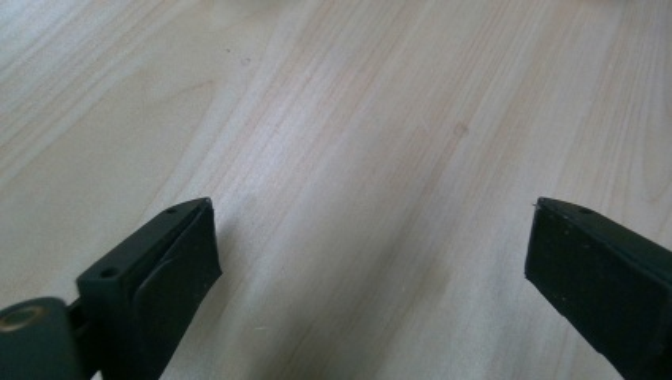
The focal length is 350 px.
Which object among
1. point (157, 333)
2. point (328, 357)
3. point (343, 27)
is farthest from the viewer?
point (343, 27)

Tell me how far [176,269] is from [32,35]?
4.46 inches

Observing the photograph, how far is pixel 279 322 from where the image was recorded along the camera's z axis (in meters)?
0.113

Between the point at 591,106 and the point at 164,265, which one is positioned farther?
the point at 591,106

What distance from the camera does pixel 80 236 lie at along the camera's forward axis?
4.41 inches

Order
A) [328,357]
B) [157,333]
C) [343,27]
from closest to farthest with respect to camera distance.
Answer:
[157,333] < [328,357] < [343,27]

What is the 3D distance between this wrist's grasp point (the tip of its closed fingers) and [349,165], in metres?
0.020

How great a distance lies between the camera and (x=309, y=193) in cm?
12.2

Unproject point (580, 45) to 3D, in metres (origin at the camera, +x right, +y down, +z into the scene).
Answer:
(0.108, -0.064, 0.150)

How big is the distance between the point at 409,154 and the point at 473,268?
0.047 m

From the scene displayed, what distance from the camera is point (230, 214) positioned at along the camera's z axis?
0.119m

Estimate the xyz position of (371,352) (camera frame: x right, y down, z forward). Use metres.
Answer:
(0.012, 0.054, 0.115)

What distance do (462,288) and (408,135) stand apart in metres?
0.059

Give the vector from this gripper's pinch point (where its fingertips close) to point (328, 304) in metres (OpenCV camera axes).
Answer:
(-0.012, 0.031, 0.002)

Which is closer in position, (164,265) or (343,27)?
(164,265)

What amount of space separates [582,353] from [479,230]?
2.13 inches

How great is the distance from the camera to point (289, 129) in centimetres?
12.5

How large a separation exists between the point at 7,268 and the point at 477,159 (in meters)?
0.163

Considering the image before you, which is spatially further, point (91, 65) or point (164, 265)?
point (91, 65)

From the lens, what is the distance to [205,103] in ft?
0.403

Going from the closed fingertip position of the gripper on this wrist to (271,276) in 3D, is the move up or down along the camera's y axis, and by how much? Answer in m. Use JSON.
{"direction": "down", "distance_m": 0.022}

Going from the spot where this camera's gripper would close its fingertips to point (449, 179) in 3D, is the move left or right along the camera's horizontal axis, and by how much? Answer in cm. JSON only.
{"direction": "right", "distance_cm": 3.2}

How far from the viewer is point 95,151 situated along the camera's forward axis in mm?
117

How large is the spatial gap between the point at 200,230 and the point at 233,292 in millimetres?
39

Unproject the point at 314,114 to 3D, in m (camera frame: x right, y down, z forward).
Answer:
(-0.008, -0.028, 0.127)

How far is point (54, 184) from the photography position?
11.4 centimetres

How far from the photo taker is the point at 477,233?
0.409ft
